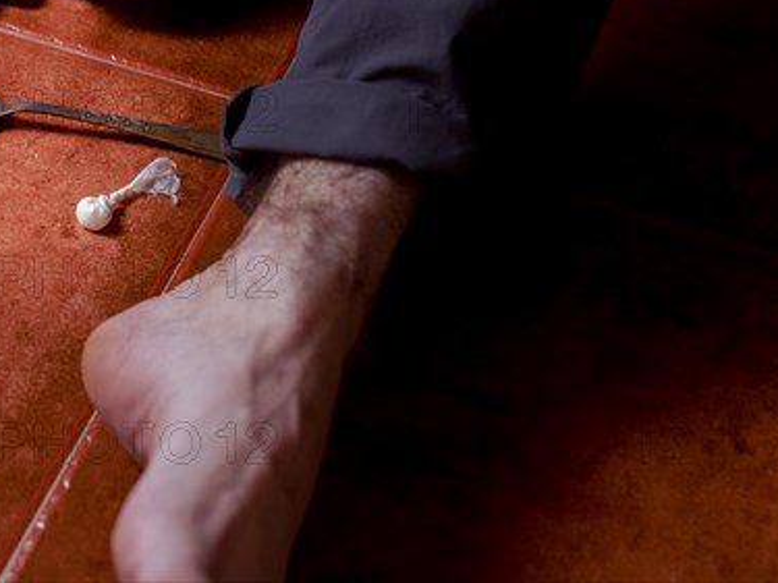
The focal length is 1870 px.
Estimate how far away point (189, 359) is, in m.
0.758
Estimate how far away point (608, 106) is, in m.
0.971
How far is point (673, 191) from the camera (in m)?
0.937
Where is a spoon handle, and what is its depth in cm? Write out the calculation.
Position in the image: (131, 125)
Edge pixels: (1, 106), (220, 146)
Span in the image = √((220 - 1)² + (146 - 106)²) = 223 px
Actual span ≈ 11.0 cm
Depth = focal length · actual span / span in the image = 1870 · 11.0 / 223 = 92.2 cm
